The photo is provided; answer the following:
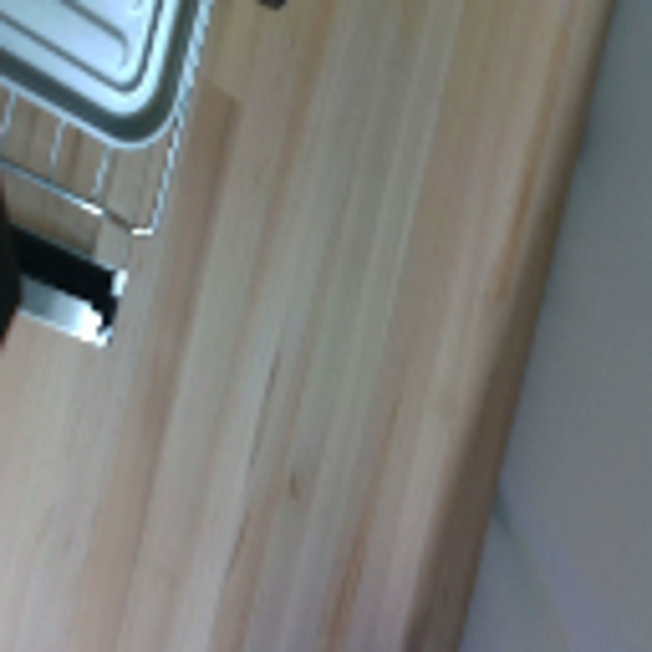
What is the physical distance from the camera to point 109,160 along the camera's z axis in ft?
1.30

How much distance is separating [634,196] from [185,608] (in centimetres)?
46.7

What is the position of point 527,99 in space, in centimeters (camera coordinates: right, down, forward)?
(18.1, -15.3, 57.4)

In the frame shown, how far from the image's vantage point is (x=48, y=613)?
41.6 cm

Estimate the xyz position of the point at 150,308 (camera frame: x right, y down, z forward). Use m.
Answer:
(-0.119, -0.008, 0.423)

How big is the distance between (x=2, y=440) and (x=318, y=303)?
0.23 meters

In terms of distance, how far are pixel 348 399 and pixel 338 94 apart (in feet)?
0.59

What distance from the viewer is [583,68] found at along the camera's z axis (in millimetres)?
606

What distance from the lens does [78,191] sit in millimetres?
390

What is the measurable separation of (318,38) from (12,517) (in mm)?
318

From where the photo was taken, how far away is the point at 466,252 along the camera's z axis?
1.837ft

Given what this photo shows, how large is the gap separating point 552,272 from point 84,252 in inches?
17.06

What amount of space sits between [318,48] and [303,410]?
0.20 metres

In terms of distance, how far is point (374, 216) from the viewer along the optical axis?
50.6 cm

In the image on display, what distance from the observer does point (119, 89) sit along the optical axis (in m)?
0.34

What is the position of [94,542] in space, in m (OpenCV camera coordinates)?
(-0.156, 0.109, 0.425)

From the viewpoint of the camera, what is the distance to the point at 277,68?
448 millimetres

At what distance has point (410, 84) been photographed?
19.97 inches
